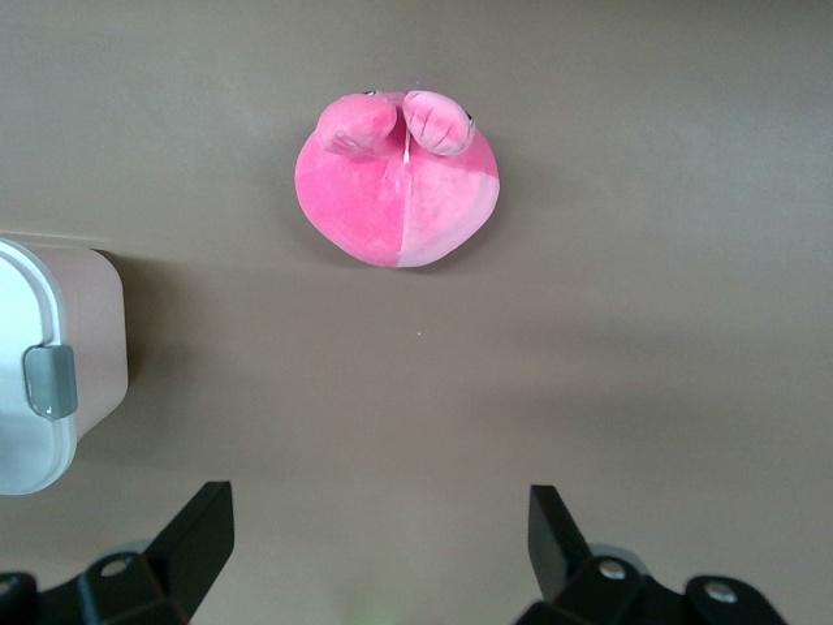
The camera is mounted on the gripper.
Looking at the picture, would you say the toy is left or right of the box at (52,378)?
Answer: right
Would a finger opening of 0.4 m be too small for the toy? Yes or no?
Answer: no
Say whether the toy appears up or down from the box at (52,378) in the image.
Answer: up
